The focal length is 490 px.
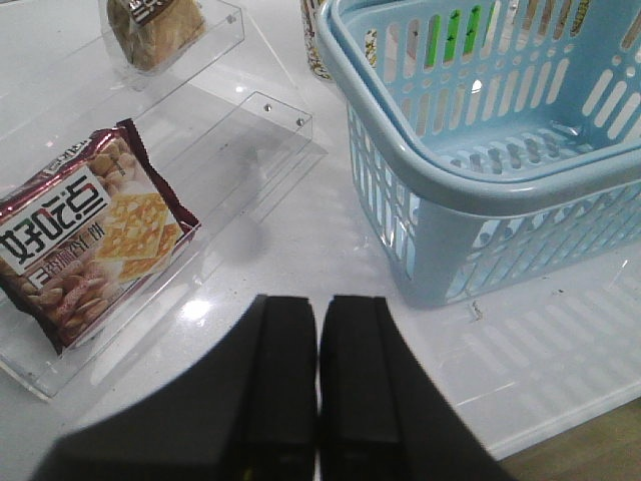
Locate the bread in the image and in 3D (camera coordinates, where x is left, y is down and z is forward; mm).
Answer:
(152,28), at (138, -156, 406)

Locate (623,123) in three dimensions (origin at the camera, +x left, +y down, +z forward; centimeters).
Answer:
(-28.8, -9.0, 47.3)

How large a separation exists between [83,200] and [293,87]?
31.9cm

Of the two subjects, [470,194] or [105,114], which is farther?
[105,114]

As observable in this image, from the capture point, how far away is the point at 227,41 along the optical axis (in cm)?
48.3

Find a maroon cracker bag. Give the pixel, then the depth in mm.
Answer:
(85, 234), 360 mm

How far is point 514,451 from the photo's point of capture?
0.344m

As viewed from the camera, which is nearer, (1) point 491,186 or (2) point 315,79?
(1) point 491,186

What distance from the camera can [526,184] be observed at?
0.247 metres

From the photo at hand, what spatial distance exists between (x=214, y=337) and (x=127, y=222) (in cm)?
11.4

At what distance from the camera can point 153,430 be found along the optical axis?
0.216ft

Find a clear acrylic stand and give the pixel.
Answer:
(230,129)

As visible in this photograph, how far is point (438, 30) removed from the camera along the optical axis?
1.361 feet

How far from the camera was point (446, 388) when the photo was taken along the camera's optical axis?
370 mm

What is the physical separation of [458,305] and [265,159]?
248mm

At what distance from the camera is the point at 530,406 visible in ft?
1.186

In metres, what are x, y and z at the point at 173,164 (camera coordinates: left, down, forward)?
(0.157, -0.057, 0.524)

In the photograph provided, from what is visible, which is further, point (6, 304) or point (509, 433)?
point (6, 304)

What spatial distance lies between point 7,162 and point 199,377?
0.545 meters

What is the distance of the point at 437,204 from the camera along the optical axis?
26.2 centimetres
